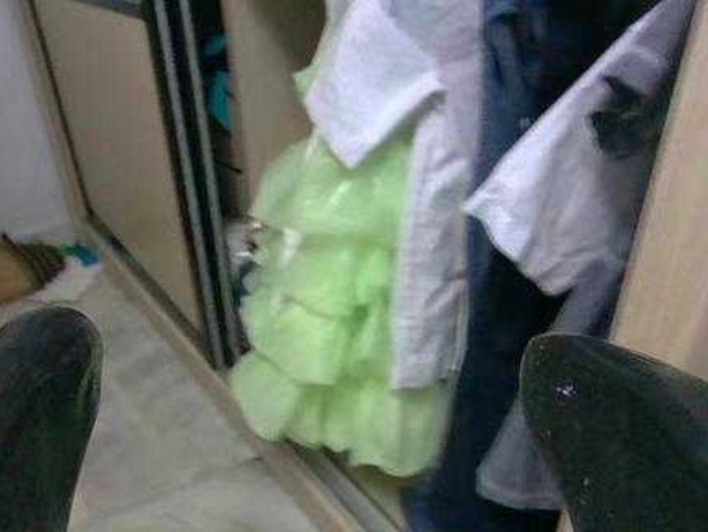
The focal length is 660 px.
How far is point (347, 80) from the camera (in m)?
0.683
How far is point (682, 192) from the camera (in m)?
0.369
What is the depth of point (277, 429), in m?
0.861
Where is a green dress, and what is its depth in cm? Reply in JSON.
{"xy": [339, 328], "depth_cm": 75.9}
